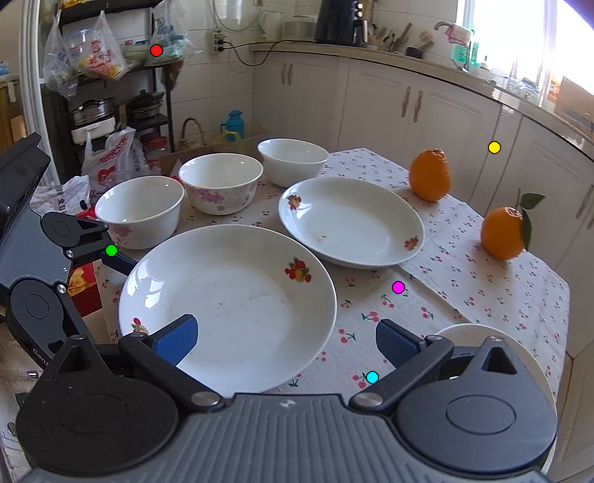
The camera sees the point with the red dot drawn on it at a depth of 92.5cm.
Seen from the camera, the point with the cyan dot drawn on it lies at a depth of 20.7cm.
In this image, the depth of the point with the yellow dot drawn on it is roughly 75.6cm.
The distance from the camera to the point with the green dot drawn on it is 22.2cm.
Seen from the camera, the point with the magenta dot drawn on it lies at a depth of 28.6cm.
